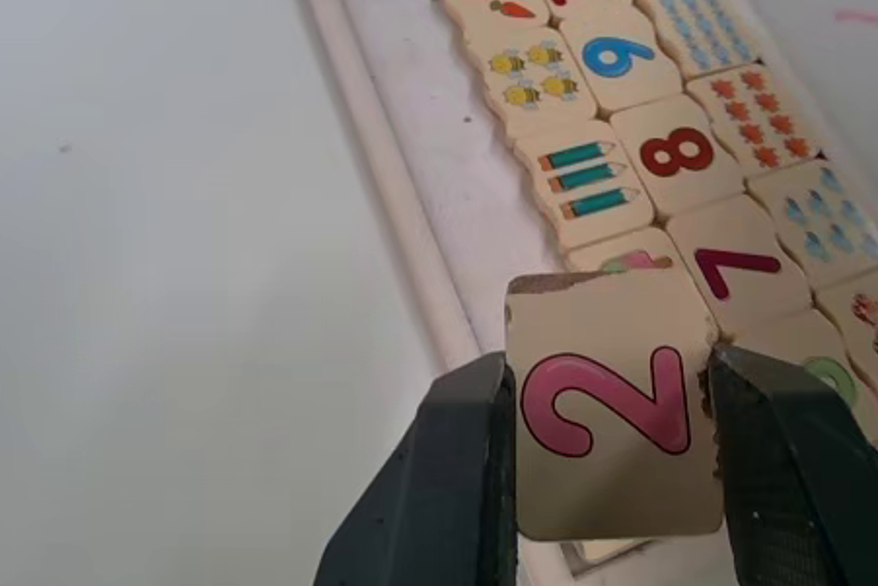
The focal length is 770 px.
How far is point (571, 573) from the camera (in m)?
0.164
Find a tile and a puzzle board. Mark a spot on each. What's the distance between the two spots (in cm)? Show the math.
Tile: at (748, 283), depth ≈ 19.7 cm
Puzzle board: at (454, 185), depth ≈ 20.4 cm
Difference across the image ≈ 8.0 cm
Depth difference = 20.4 − 19.7 = 0.7 cm
Distance = √(difference across the image² + depth difference²) = √(8.0² + 0.7²) = 8.0 cm
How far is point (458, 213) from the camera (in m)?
0.201
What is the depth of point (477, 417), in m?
0.078
